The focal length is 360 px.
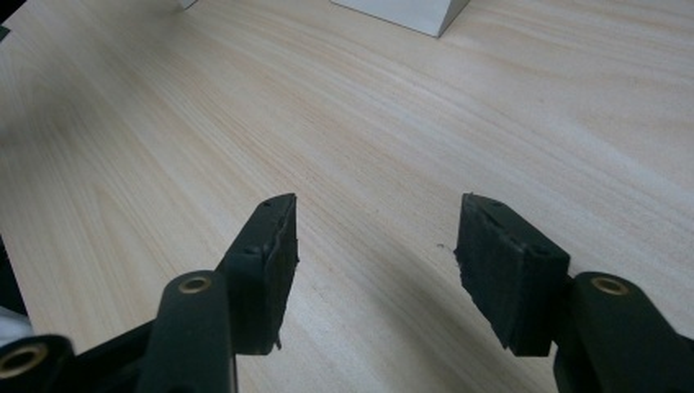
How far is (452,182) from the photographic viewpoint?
147 mm

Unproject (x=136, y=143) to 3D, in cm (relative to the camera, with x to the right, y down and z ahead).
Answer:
(-13.0, -3.4, 22.0)

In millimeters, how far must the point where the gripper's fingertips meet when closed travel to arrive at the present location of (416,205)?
41

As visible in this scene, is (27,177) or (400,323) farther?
(27,177)

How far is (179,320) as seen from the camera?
0.194ft

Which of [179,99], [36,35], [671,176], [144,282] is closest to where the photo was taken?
[671,176]

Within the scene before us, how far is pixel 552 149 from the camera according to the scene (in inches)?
5.45

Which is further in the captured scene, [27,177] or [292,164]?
[27,177]

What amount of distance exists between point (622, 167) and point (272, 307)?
0.13 metres

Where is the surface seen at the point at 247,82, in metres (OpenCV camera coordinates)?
(-0.058, -0.068, 0.210)

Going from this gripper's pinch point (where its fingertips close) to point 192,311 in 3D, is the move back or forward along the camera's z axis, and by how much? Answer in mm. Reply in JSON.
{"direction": "back", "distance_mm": 52}

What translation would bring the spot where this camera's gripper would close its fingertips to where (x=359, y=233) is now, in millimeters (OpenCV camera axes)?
(-3, 7, 39)

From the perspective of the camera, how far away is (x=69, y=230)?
0.21 metres

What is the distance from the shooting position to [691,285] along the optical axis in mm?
110

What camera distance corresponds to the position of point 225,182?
18.5 cm

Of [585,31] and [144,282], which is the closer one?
[585,31]

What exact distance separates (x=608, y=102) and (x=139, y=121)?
25.2 cm

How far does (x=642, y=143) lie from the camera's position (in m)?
0.13

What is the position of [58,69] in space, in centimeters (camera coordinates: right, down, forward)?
(-23.7, -10.6, 29.1)

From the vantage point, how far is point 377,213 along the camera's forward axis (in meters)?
0.15

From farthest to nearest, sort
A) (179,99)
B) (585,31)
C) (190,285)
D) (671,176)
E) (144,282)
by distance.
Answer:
(179,99) > (144,282) > (585,31) > (671,176) > (190,285)

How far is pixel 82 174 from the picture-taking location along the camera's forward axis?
0.737ft

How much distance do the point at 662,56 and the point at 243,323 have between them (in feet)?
0.58

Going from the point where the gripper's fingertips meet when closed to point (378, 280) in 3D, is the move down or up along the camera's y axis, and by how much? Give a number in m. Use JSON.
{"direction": "down", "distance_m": 0.025}

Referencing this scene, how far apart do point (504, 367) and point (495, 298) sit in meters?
0.05

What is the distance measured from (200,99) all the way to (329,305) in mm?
152

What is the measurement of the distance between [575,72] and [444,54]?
0.186 ft
